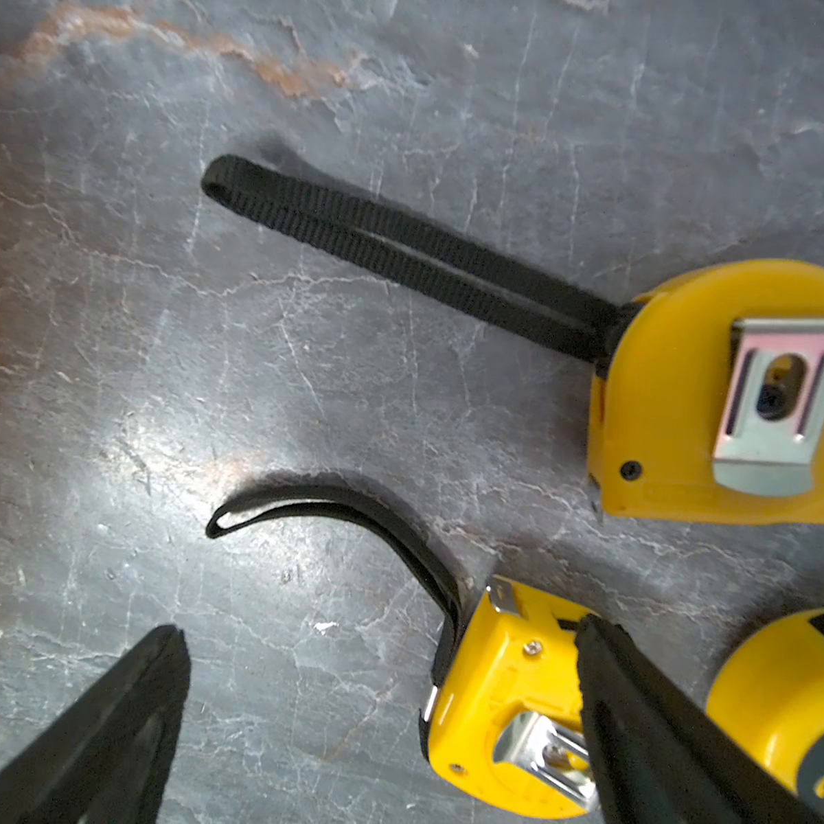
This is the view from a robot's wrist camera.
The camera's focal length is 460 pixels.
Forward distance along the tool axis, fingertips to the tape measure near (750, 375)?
2.4 centimeters
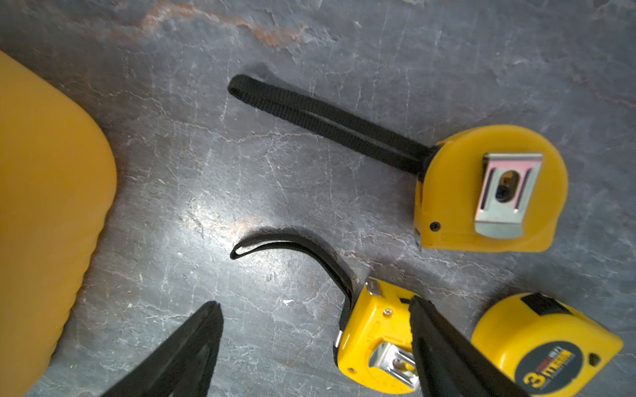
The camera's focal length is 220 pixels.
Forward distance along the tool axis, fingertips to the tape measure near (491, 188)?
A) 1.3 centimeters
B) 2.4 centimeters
B
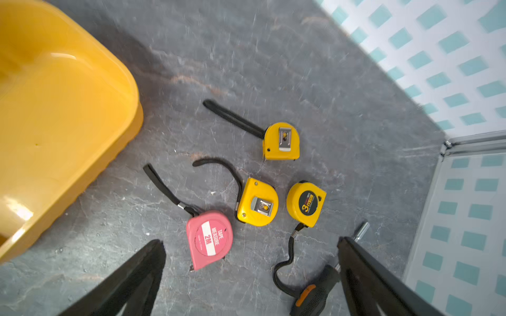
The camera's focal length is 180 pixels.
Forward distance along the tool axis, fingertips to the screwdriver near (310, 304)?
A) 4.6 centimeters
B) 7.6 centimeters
B
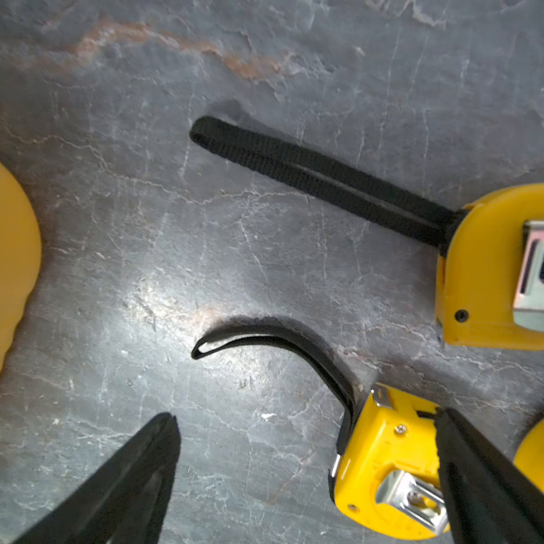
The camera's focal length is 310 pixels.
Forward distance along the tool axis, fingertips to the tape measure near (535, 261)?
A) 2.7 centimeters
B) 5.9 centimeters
A
